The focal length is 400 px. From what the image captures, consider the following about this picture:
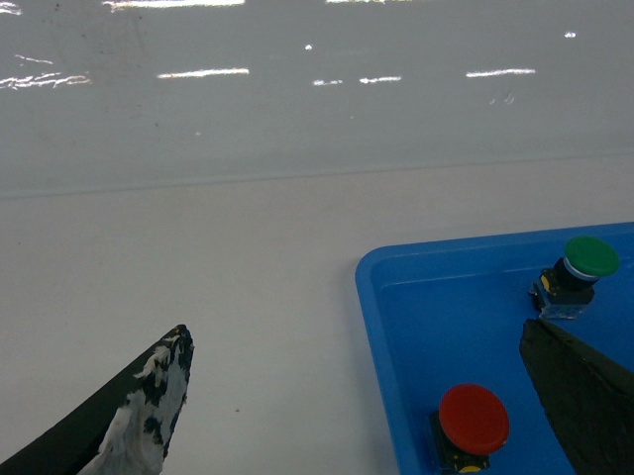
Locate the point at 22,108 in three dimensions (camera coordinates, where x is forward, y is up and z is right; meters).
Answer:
(0.430, 0.153, -0.327)

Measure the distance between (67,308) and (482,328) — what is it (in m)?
0.368

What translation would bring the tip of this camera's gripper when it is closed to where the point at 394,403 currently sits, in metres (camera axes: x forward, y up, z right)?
(0.173, -0.081, 0.037)

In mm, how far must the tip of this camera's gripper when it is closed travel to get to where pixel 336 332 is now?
250

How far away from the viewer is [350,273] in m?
0.388

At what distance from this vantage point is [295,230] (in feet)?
1.407

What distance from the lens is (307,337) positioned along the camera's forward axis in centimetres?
34.2

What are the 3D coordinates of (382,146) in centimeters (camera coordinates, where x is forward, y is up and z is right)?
(50.2, 12.9, 6.9)

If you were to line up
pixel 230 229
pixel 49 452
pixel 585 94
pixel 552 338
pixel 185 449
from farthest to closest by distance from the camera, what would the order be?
pixel 585 94, pixel 230 229, pixel 185 449, pixel 552 338, pixel 49 452

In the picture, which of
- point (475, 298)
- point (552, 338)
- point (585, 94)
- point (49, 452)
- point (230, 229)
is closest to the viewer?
point (49, 452)

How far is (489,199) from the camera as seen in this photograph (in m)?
0.465

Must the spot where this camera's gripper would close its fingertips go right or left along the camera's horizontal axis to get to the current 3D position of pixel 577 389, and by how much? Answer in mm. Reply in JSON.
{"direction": "right", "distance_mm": 43}

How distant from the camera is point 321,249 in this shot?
1.343 feet

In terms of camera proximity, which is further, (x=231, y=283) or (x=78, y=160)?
(x=78, y=160)

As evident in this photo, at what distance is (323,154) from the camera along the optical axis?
1.632 feet

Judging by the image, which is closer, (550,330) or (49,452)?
(49,452)

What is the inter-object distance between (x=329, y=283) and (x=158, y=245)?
7.13 inches

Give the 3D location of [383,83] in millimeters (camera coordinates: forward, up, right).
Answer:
(466, 194, 66)

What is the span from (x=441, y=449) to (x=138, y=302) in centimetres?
28.0

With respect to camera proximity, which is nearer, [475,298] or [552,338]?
[552,338]

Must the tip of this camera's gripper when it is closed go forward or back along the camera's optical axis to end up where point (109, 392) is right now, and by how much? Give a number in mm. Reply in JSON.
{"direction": "back", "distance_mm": 25}

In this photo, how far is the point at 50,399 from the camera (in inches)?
12.19

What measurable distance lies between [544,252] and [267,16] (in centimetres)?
36.7

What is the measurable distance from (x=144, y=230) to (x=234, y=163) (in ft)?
0.436

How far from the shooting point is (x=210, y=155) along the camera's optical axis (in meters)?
0.483

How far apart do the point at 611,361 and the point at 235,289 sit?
0.327 metres

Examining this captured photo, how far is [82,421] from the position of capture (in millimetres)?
69
